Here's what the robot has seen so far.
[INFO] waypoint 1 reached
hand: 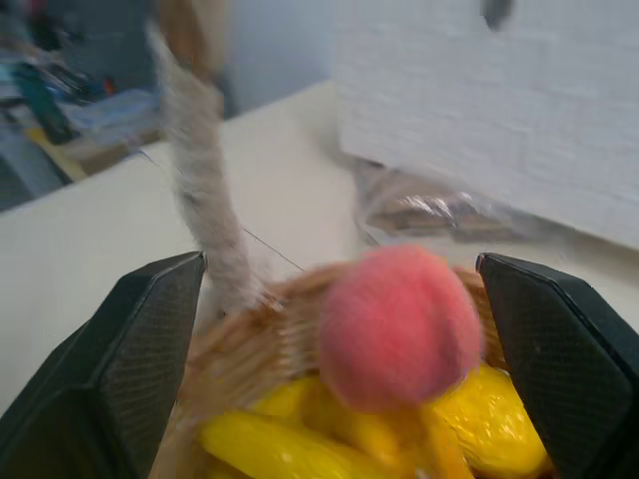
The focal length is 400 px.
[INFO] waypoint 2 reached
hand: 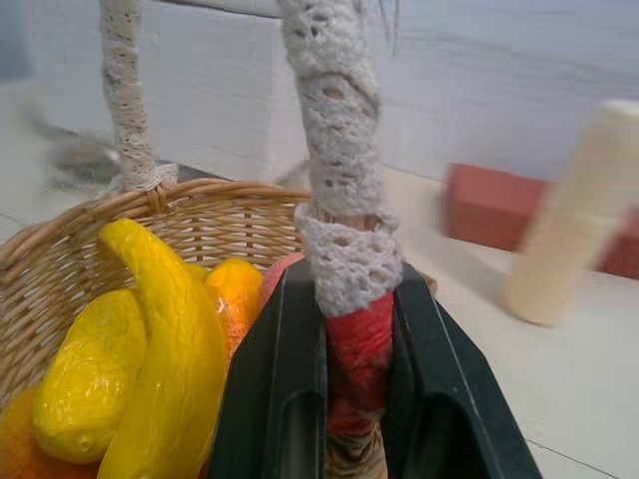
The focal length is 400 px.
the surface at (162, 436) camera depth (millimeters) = 120
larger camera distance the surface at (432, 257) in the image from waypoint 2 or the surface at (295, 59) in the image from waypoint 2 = surface at (432, 257) in the image from waypoint 2
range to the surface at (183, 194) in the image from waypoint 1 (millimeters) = 125
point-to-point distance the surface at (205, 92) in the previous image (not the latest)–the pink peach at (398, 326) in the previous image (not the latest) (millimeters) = 88
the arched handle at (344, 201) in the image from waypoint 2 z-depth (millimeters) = 61
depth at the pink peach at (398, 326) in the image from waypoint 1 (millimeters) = 120
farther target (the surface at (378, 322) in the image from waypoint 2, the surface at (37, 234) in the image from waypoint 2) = surface at (37, 234) in the image from waypoint 2
